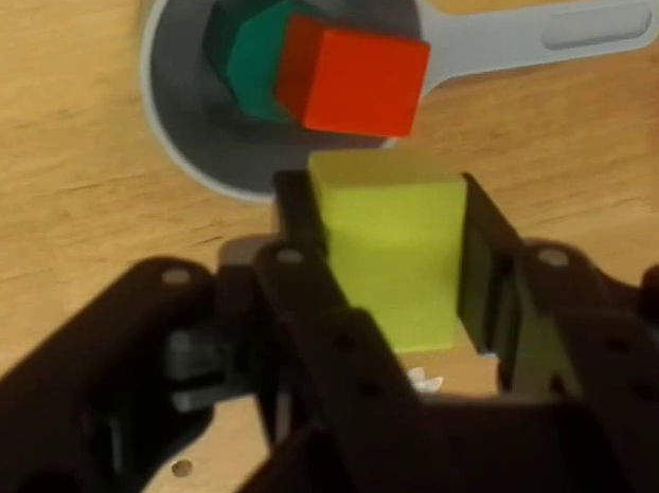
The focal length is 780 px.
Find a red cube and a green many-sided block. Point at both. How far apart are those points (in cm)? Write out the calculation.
Red cube: pixel (353, 70), depth: about 21.4 cm
Green many-sided block: pixel (250, 15), depth: about 23.8 cm
Gap in the image plane: about 3.4 cm
Depth gap = 23.8 - 21.4 = 2.4 cm
Total distance = sqrt(gap in the image plane^2 + depth gap^2) = sqrt(3.4^2 + 2.4^2) = 4.2 cm
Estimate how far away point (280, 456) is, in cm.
8.8
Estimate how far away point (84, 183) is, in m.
0.287
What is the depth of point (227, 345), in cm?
11.8
